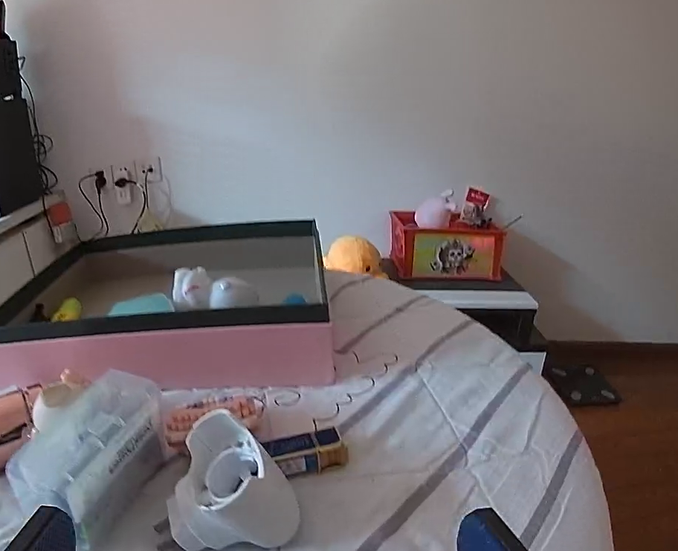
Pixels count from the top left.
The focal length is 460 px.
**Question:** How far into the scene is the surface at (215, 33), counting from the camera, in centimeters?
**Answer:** 128.0 cm.

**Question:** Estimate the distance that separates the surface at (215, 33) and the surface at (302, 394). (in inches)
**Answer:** 53.2 in.

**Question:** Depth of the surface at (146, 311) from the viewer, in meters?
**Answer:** 0.332 m.

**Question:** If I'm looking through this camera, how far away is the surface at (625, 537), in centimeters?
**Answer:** 88.9 cm.

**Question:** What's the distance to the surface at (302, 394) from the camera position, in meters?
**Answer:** 0.296 m.

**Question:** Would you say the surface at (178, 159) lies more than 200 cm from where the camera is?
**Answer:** No.

